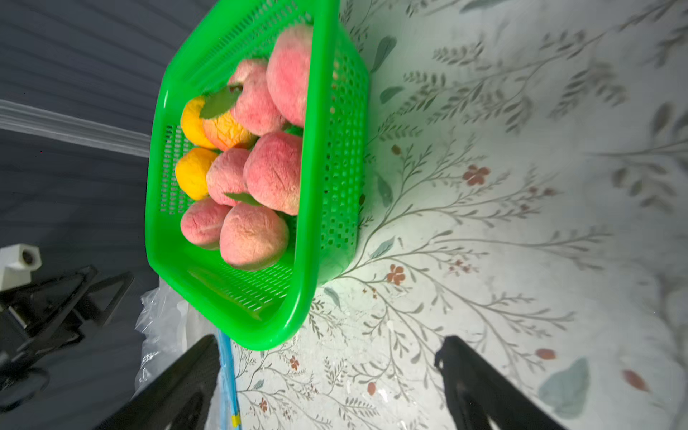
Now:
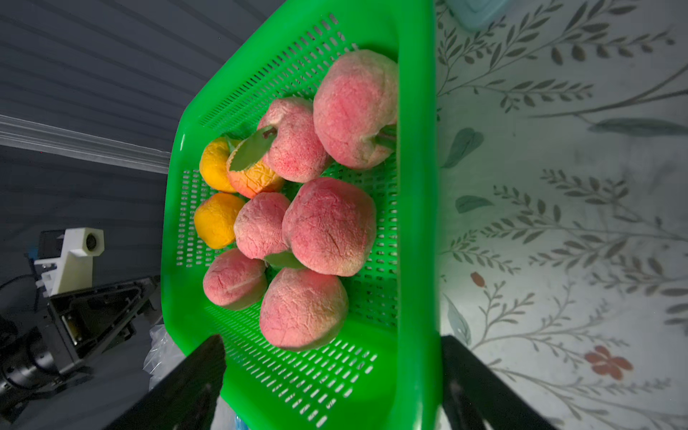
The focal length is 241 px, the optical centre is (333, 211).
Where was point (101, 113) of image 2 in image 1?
[89, 93]
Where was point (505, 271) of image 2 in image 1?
[413, 136]
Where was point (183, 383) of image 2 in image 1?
on the gripper
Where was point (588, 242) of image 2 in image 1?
[462, 93]
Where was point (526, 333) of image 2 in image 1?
[427, 176]
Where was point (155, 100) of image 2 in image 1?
[139, 76]
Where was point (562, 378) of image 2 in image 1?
[450, 199]
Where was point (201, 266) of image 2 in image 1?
[184, 208]
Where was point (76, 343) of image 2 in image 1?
moved
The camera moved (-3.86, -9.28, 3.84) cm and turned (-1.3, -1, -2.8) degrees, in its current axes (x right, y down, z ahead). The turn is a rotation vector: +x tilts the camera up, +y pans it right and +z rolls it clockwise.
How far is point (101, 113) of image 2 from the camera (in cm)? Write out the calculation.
Match in image 1: (89, 93)
Lens distortion: small, but non-square pixels can throw off triangulation
Depth: about 49.4 cm
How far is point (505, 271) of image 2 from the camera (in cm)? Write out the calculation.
Match in image 1: (413, 136)
Lens distortion: small
Without the rotation = (413, 136) rotated by (1.3, 1, 2.8) degrees = (422, 134)
Parallax in y = 134 - 271 = -137 px
Pixels from centre = 134 - 211 = -77 px
Depth = (focal length * move down - pixels from centre * move ahead) / parallax = (241 * (-9.28) - (-77) * 3.84) / (-137) = (-2236.48 - (-295.68)) / (-137) = -1940.8 / (-137) = 14.2 cm
